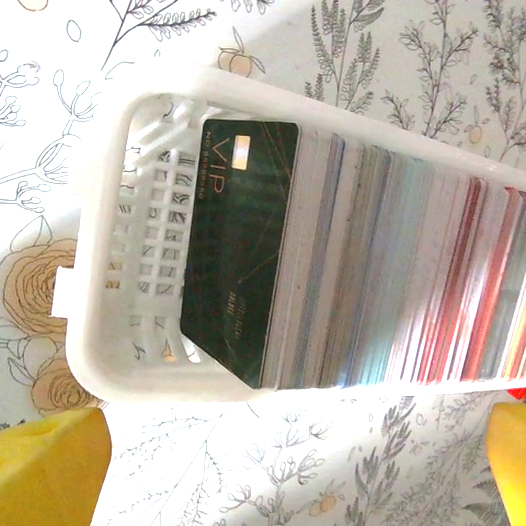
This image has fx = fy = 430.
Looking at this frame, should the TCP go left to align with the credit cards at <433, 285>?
no

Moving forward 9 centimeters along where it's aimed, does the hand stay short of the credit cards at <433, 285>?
no

